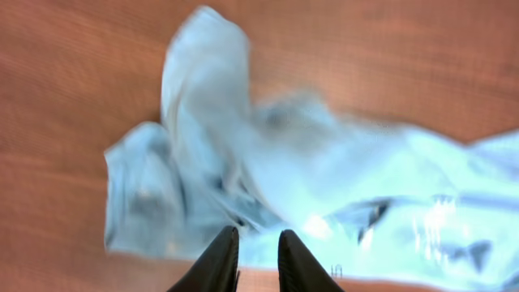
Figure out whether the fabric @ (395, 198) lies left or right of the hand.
Should be right.
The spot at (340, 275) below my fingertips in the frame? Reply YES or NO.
YES.
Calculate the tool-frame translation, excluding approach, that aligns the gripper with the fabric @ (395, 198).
Shift 160 mm to the right and 119 mm down.
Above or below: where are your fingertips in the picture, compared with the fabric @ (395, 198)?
In the picture, the fingertips are below the fabric @ (395, 198).
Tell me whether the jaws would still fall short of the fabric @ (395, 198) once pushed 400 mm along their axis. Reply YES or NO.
NO
